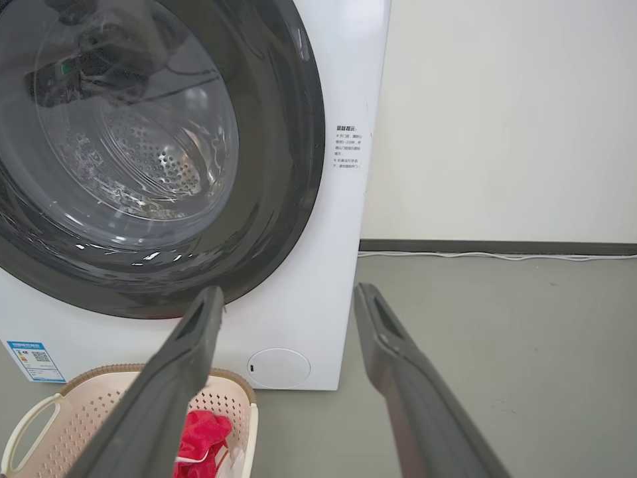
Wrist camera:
Question: For this image, determine the depth of the spot at x=36, y=186. (in centimeters)
Answer: 40.7 cm

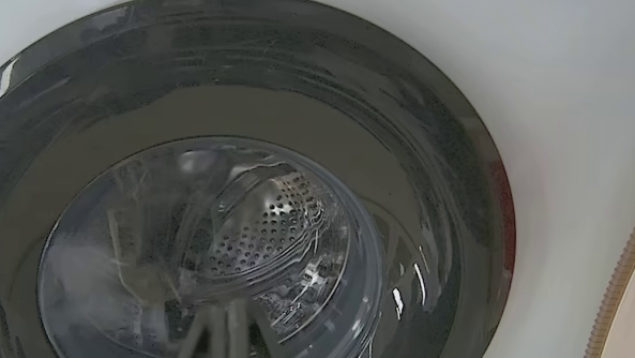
Question: For this image, determine the depth of the spot at x=10, y=74. (in centimeters)
Answer: 32.9 cm

